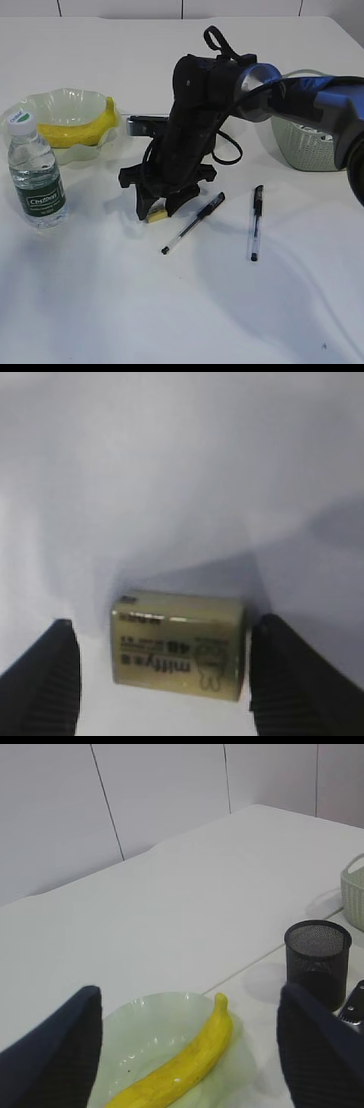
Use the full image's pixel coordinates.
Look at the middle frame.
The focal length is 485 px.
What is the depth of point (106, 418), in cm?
11.4
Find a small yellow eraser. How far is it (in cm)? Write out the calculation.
Position in the image: (178, 648)
Opposite edges: (175, 692), (183, 593)
Size in the image = sqrt((183 - 175)^2 + (692 - 593)^2) = 99 px
True size ≈ 2.3 cm
Distance = focal length * true size / size in the image = 485 * 2.3 / 99 = 11.3 cm
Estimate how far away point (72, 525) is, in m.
0.12
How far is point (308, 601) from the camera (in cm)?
11.9
